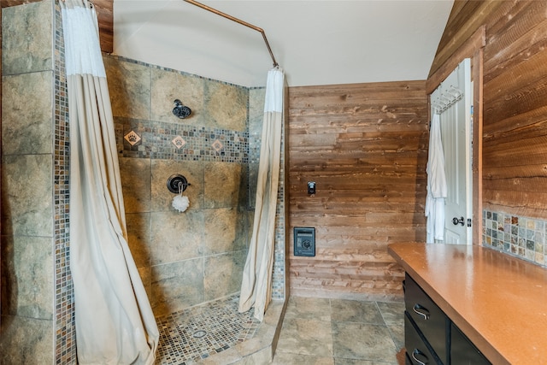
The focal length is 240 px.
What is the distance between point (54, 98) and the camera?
1.24 metres

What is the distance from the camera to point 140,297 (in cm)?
140

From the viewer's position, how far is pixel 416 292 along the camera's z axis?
1038mm

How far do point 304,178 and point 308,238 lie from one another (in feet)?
2.02

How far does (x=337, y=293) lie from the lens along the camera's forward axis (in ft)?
8.20

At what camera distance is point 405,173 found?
239 centimetres

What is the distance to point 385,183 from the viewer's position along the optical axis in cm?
243

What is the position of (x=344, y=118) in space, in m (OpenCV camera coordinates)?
(0.71, -0.65, 2.47)

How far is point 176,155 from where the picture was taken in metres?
2.02

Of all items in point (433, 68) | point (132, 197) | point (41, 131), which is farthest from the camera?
point (433, 68)

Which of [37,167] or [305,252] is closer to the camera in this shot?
[37,167]

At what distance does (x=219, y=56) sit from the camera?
212cm

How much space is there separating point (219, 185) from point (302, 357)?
1.47 metres

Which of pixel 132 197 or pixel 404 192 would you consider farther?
pixel 404 192

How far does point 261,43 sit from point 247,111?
23.7 inches

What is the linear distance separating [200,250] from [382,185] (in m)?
1.84

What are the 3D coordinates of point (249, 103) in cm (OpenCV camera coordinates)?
(-24, -77, 240)

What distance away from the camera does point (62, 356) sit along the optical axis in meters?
1.25

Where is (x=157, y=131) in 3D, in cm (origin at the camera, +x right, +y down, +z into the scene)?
(-92, -41, 195)

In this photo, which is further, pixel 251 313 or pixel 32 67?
pixel 251 313

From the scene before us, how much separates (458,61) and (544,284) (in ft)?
4.93

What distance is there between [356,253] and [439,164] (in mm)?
1132

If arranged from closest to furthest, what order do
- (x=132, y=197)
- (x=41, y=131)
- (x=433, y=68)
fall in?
(x=41, y=131) → (x=132, y=197) → (x=433, y=68)
